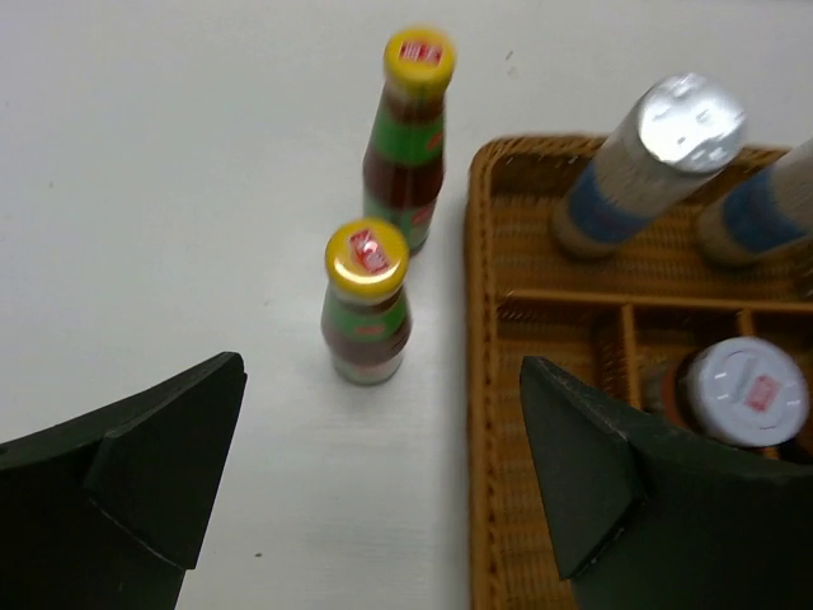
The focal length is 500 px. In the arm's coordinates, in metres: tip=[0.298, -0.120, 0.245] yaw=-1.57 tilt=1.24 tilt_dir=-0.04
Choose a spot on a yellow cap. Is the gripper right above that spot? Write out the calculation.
Yellow cap: at (369, 250)
Going straight down, the gripper lands at: (355, 439)
Error right in the picture ≈ -0.002 m
Error up in the picture ≈ 0.053 m
Picture right, in the arm's axes = (cos(yaw), sin(yaw)) = (cos(-1.57), sin(-1.57)) = (0.001, -1.000)
Picture up, in the arm's axes = (-sin(yaw), cos(yaw)) = (1.000, 0.001)
Move = error right × picture right + error up × picture up = -0.002 × (0.001, -1.000) + 0.053 × (1.000, 0.001) = (0.053, 0.002) m
New position = tip + move = (0.298, -0.120) + (0.053, 0.002) = (0.351, -0.118) m
Distance to move = √(0.053² + 0.002²) = 0.053 m
Lined up (within 0.02 m)? 0.053 ≥ 0.02, so no
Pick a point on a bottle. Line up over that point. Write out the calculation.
Bottle: at (402, 172)
Going straight down, the gripper lands at: (355, 439)
Error right in the picture ≈ 0.019 m
Error up in the picture ≈ 0.136 m
Picture right, in the arm's axes = (cos(yaw), sin(yaw)) = (cos(-1.57), sin(-1.57)) = (0.001, -1.000)
Picture up, in the arm's axes = (-sin(yaw), cos(yaw)) = (1.000, 0.001)
Move = error right × picture right + error up × picture up = 0.019 × (0.001, -1.000) + 0.136 × (1.000, 0.001) = (0.136, -0.019) m
New position = tip + move = (0.298, -0.120) + (0.136, -0.019) = (0.434, -0.139) m
Distance to move = √(0.136² + (-0.019)²) = 0.137 m
Lined up before the move (within 0.02 m)? 0.137 ≥ 0.02, so no
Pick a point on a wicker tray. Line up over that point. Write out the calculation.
Wicker tray: at (607, 318)
Going straight down, the gripper lands at: (355, 439)
Error right in the picture ≈ 0.175 m
Error up in the picture ≈ 0.080 m
Picture right, in the arm's axes = (cos(yaw), sin(yaw)) = (cos(-1.57), sin(-1.57)) = (0.001, -1.000)
Picture up, in the arm's axes = (-sin(yaw), cos(yaw)) = (1.000, 0.001)
Move = error right × picture right + error up × picture up = 0.175 × (0.001, -1.000) + 0.080 × (1.000, 0.001) = (0.080, -0.175) m
New position = tip + move = (0.298, -0.120) + (0.080, -0.175) = (0.378, -0.295) m
Distance to move = √(0.080² + (-0.175)²) = 0.192 m
Lined up before the move (within 0.02 m)? 0.192 ≥ 0.02, so no
